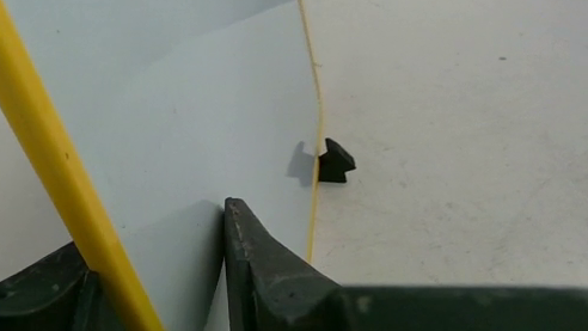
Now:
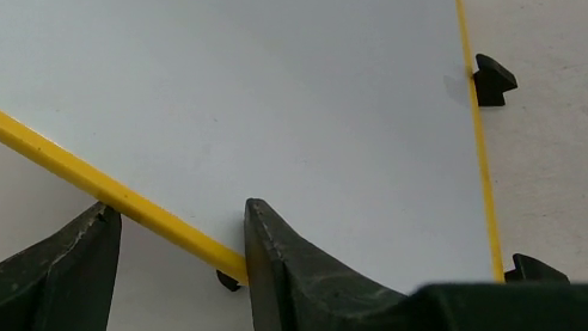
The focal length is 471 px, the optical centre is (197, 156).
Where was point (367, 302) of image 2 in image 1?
on the gripper
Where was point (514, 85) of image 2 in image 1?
[353, 166]
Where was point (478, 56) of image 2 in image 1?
[327, 140]
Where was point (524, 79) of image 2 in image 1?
[359, 160]
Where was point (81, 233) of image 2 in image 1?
on the gripper
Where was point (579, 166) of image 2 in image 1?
[401, 232]
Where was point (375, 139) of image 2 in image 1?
hidden
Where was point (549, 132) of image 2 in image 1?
[378, 202]
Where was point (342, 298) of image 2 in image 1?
on the gripper
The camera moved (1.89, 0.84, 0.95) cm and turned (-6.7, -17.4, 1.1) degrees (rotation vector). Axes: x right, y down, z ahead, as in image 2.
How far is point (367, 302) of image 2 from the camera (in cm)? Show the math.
Same point in image 1: it moves with the camera, so can't triangulate
Depth by eye ≈ 6.8 cm
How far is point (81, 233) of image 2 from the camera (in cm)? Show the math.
Same point in image 1: it moves with the camera, so can't triangulate
Depth by eye ≈ 11.1 cm
